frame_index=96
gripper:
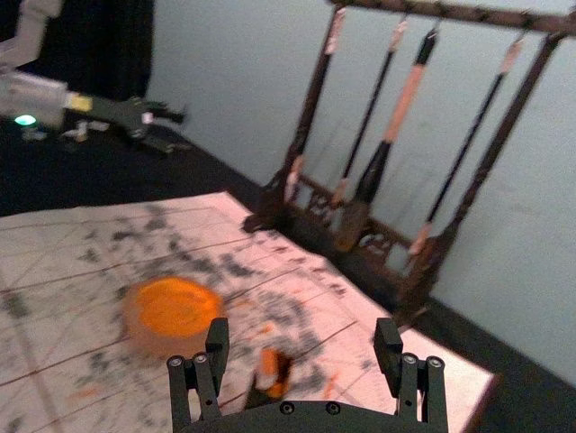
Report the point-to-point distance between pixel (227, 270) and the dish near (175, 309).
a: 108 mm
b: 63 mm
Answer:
a
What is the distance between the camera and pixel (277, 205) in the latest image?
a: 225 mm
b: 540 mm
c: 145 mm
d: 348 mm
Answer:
b
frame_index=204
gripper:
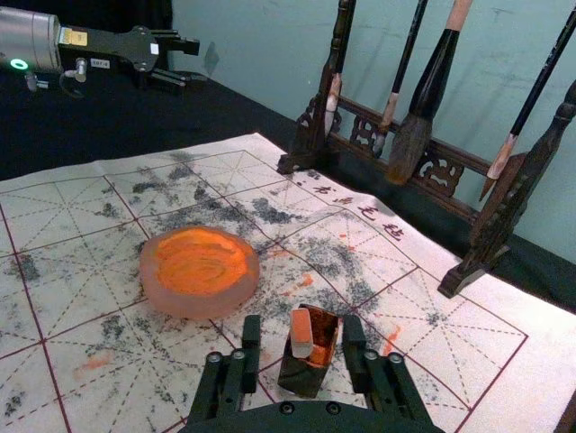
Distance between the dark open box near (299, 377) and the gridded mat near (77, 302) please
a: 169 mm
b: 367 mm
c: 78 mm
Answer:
a
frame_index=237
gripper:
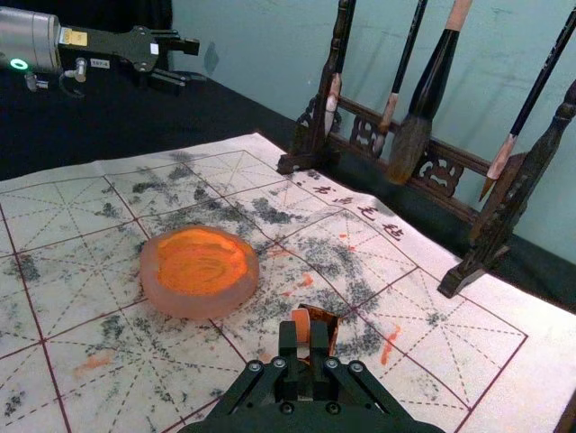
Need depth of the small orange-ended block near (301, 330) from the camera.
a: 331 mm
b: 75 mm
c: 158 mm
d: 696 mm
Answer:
c
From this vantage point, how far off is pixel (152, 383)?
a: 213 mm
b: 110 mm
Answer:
a
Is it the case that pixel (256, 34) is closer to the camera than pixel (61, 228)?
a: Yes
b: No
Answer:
b
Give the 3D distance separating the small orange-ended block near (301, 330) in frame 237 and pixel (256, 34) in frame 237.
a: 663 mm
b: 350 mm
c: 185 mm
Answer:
a
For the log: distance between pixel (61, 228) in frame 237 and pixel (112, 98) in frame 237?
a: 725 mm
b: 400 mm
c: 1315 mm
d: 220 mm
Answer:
b
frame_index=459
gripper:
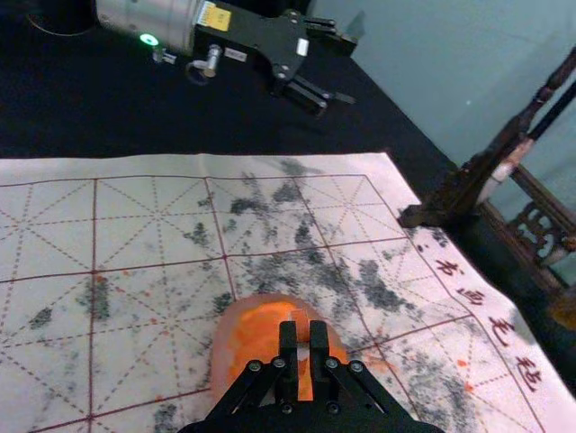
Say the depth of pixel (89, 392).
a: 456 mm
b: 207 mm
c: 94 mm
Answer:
b
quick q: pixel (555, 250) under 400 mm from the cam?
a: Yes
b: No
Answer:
a
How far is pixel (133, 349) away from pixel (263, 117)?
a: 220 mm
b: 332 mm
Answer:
b
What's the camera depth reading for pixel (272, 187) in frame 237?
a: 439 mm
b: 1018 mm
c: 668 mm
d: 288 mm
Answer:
a
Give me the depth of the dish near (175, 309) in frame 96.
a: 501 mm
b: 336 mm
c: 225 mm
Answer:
b
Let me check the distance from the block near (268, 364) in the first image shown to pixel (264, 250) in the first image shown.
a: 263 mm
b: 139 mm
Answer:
a
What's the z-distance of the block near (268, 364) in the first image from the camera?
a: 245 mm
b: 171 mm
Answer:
a
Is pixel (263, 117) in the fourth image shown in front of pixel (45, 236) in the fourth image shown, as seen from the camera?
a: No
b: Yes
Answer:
a
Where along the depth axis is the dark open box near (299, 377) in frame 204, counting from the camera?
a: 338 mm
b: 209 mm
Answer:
b
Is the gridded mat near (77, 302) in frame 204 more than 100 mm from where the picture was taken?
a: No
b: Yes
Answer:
b
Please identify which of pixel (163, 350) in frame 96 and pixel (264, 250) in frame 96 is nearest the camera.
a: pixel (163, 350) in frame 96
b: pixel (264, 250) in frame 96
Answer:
a
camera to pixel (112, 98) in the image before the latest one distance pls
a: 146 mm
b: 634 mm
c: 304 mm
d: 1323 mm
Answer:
b
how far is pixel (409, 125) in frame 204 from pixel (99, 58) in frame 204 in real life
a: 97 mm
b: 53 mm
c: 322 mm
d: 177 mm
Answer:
c
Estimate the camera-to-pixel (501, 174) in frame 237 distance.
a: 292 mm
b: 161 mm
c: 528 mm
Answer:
a
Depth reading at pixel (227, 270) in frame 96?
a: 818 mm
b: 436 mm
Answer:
b
